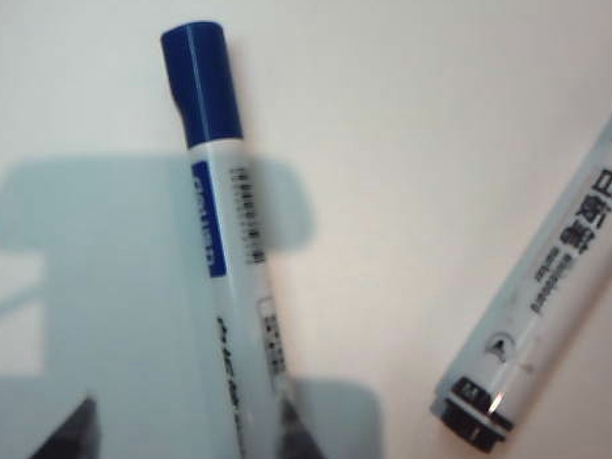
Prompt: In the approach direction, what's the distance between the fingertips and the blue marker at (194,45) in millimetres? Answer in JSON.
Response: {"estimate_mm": 82}

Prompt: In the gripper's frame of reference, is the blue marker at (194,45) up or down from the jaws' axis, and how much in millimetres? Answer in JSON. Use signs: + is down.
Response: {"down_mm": -37}

